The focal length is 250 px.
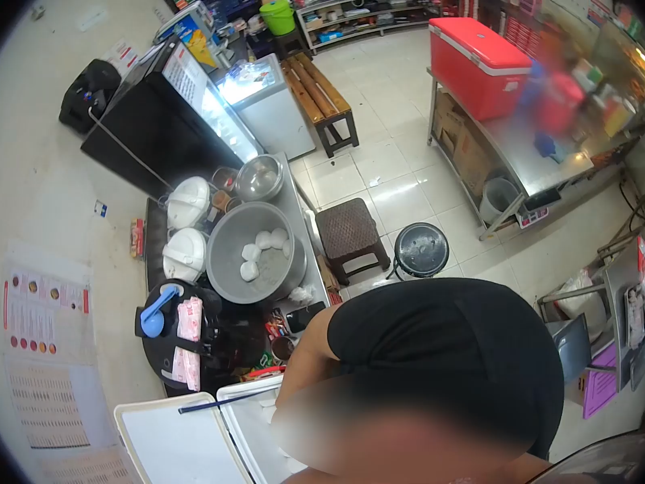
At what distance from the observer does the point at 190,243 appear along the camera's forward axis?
876 mm

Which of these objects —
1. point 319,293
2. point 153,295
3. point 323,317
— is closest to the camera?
point 323,317

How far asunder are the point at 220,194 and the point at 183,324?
0.586m

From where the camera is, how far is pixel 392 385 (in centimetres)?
16.2

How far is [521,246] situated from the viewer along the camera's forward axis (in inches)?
54.10

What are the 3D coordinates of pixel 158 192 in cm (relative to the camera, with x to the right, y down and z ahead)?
(-182.7, -54.8, 228.8)

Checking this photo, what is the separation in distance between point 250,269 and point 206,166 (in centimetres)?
54.3

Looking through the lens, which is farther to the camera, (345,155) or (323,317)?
(345,155)

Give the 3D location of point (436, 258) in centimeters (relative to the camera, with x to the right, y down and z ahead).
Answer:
(54.9, 7.8, 111.3)

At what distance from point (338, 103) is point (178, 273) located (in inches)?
59.46

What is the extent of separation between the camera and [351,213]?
4.159ft

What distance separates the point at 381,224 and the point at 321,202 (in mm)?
474

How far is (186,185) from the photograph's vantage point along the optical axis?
3.154 ft

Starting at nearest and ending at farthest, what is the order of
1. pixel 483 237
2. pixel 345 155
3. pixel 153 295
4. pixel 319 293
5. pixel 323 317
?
pixel 323 317
pixel 153 295
pixel 319 293
pixel 483 237
pixel 345 155

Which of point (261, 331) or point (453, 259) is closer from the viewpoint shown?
point (261, 331)

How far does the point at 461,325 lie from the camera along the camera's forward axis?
0.150m

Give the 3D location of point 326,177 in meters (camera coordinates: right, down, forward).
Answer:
(0.027, -0.510, 1.929)

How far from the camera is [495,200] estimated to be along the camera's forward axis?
1.378m

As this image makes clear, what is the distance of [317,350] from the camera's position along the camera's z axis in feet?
1.264

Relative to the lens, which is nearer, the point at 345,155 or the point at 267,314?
the point at 267,314

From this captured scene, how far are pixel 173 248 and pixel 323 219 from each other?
2.510 ft

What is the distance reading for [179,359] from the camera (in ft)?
1.853

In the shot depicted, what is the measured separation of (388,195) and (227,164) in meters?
1.164
